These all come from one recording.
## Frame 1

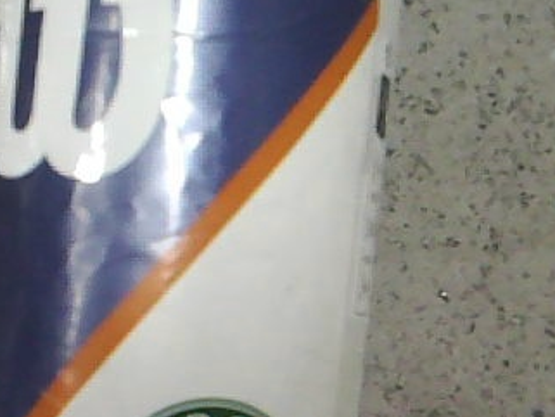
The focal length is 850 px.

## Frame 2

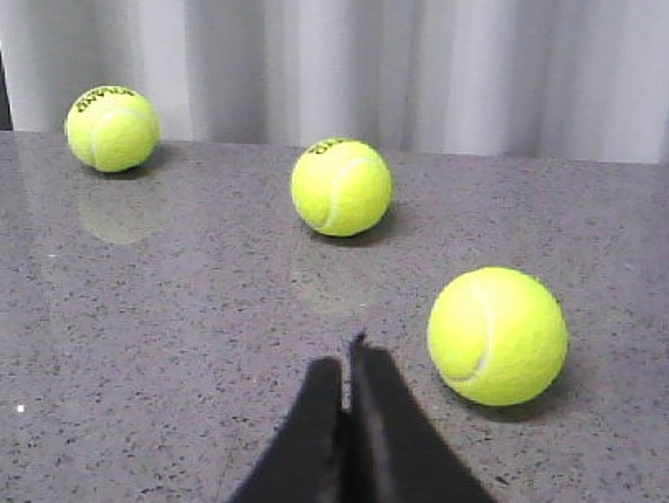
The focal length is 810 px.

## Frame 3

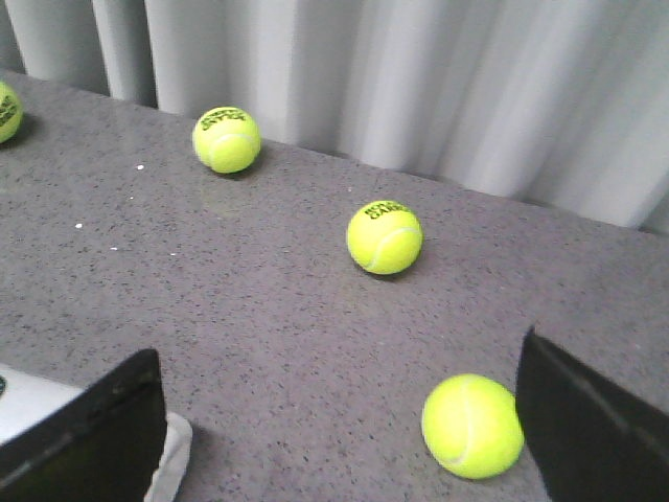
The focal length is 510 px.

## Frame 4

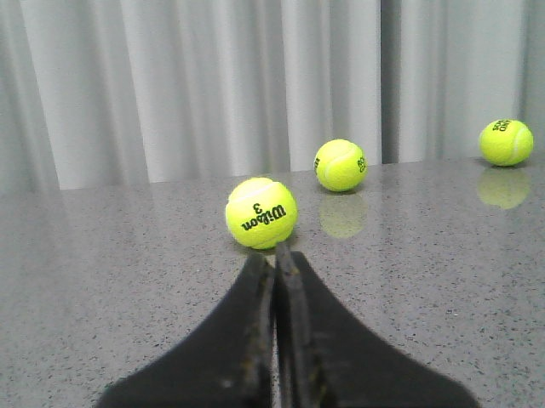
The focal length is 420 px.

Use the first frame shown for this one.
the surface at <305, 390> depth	12cm
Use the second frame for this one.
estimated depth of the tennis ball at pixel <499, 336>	38cm
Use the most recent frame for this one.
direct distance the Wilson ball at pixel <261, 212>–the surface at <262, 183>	3cm
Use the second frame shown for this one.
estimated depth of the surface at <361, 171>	52cm
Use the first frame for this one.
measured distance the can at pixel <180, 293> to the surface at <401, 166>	11cm
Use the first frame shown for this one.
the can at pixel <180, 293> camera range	11cm
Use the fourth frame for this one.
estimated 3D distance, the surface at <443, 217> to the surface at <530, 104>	38cm
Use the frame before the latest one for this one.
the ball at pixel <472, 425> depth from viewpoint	33cm
